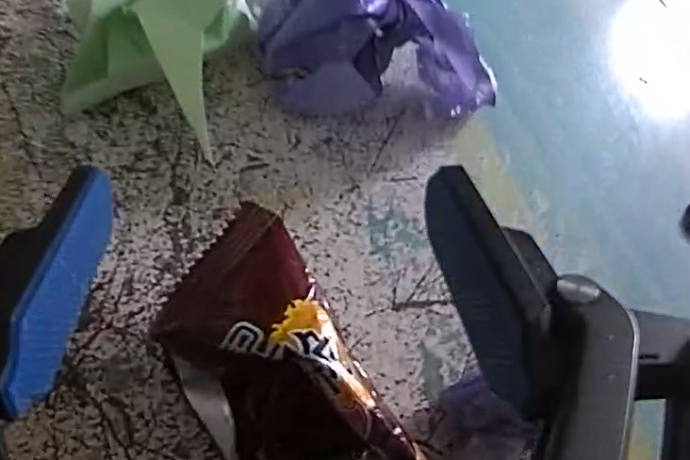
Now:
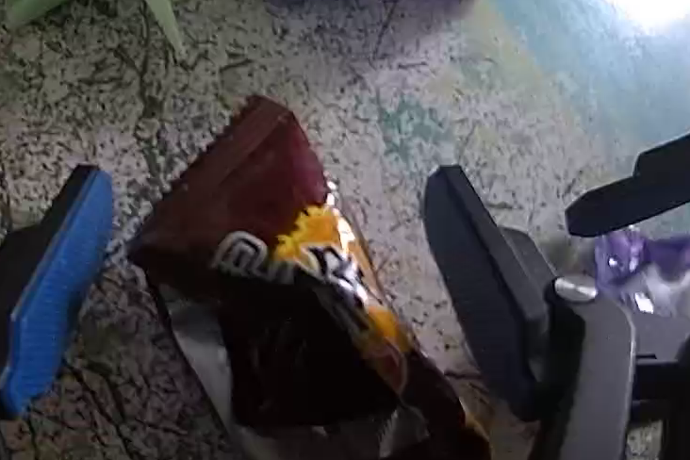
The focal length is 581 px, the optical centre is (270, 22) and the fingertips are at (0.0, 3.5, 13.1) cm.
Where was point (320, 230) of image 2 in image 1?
[304, 319]
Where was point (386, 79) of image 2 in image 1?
[380, 189]
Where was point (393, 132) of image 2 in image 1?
[379, 236]
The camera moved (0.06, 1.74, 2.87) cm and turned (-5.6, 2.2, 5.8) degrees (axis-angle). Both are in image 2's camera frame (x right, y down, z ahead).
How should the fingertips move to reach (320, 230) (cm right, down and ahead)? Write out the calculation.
Same point in image 1: (304, 319)
Lens distortion: too large to triangulate
Depth by eye ≈ 9.3 cm
Right of the camera ≈ 0.8 cm
Down from the camera ≈ 3.5 cm
Offset = (right, down, depth) − fingertips = (0.8, 3.5, 9.3) − (0.0, 3.5, 13.1) = (0.8, 0.0, -3.8) cm
Would closing now pinch that exact spot? maybe
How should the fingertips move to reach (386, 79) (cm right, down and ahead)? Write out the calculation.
Same point in image 1: (380, 189)
Lens distortion: too large to triangulate
Depth by eye ≈ 16.1 cm
Right of the camera = (x − centre x) × depth / focal length = (386 − 270) × 16.1 / 581 = 3.2 cm
Down from the camera = (y − centre y) × depth / focal length = (79 − 22) × 16.1 / 581 = 1.6 cm
Offset = (right, down, depth) − fingertips = (3.2, 1.6, 16.1) − (0.0, 3.5, 13.1) = (3.2, -1.9, 3.0) cm
Would closing now pinch that exact spot? no
